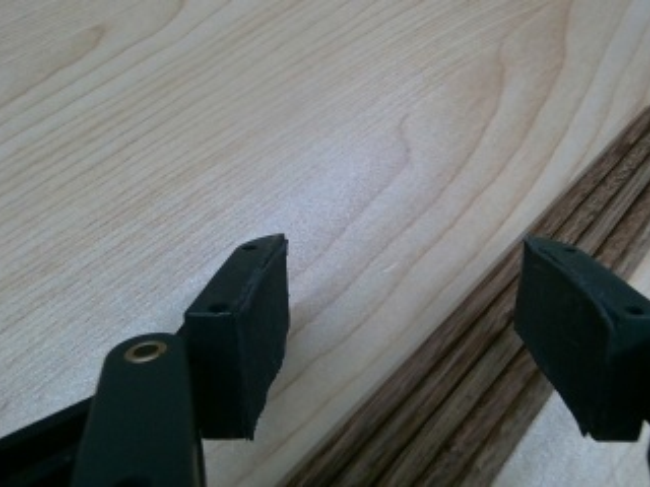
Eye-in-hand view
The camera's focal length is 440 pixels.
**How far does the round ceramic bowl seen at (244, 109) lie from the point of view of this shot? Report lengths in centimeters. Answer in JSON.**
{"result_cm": null}

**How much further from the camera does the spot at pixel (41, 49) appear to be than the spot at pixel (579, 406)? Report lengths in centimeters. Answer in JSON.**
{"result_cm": 8.1}

